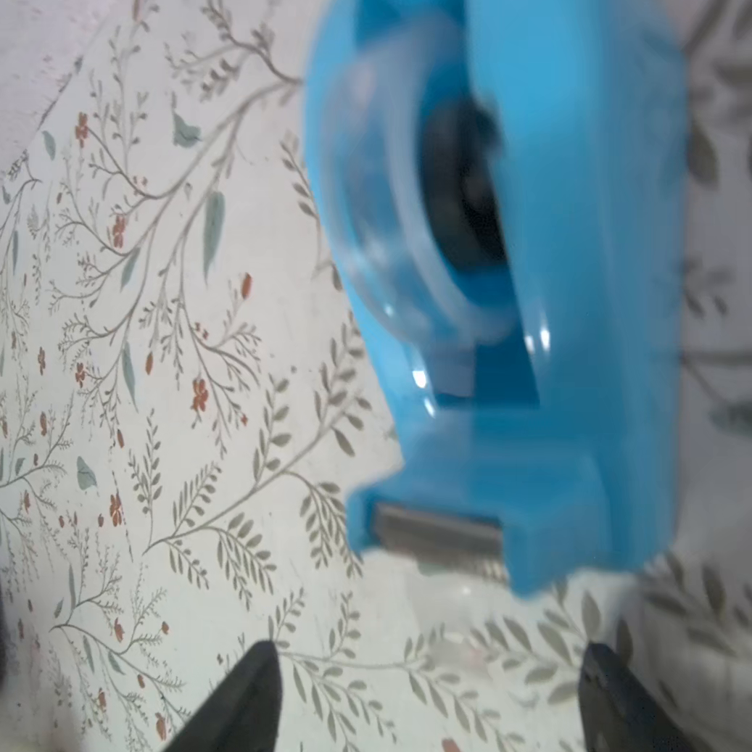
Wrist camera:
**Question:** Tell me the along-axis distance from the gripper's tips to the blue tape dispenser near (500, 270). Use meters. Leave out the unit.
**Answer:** 0.011

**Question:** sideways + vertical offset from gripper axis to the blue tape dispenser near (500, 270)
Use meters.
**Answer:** 0.010 to the right; 0.071 up

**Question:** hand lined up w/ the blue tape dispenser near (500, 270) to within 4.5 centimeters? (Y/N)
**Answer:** N

